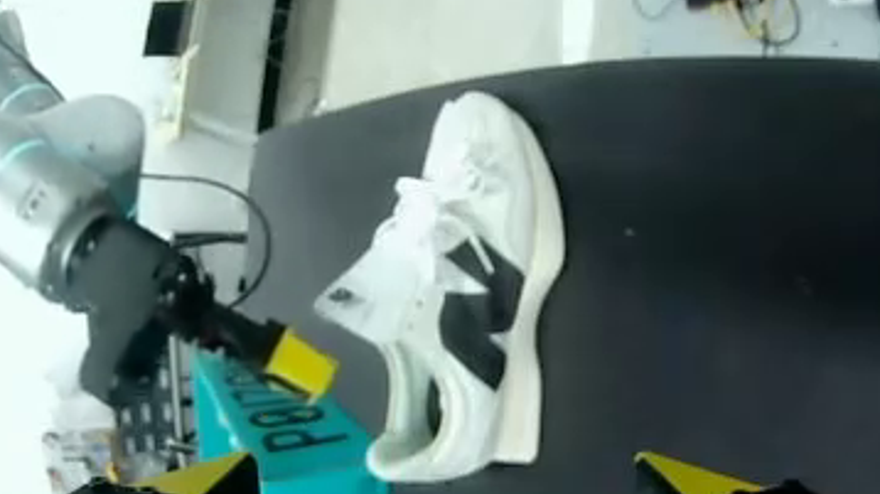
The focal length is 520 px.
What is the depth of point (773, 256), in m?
0.240
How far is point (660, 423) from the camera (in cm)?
29.8
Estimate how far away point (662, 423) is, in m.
0.297
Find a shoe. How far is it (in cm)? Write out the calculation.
Position in the image: (448, 291)
Edges: (412, 481), (465, 93)
Apparent size = sqrt((465 - 412)^2 + (481 - 93)^2) = 392 px
Actual size ≈ 28.3 cm
Distance from the camera = focal length * actual size / apparent size = 520 * 28.3 / 392 = 37.5 cm
